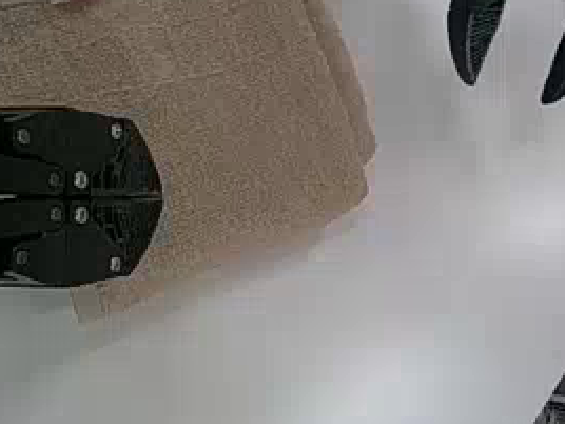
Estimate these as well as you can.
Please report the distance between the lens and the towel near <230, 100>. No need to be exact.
roughly 28 centimeters

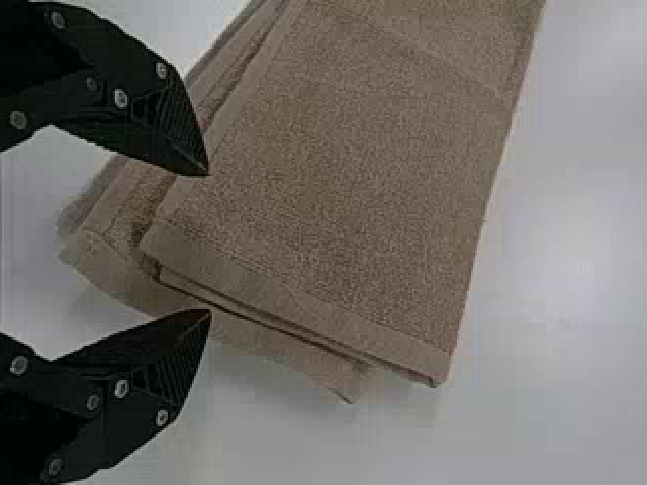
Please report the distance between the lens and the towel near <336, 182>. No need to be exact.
roughly 24 centimeters

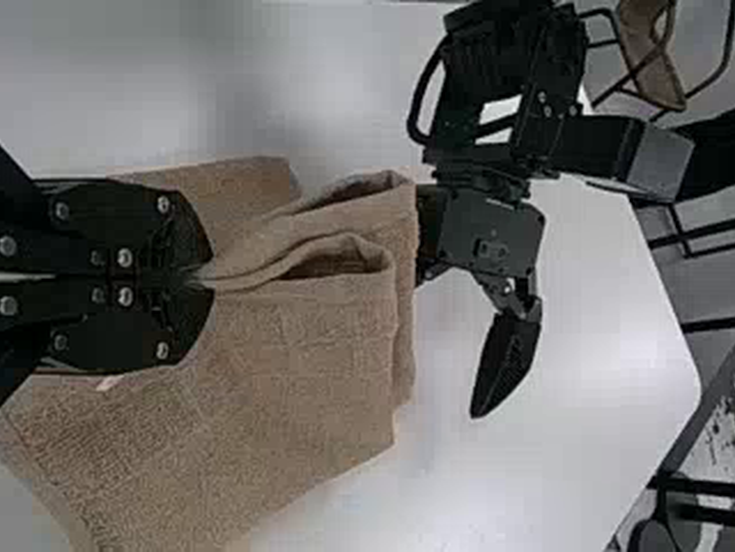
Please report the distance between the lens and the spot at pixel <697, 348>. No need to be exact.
roughly 251 centimeters

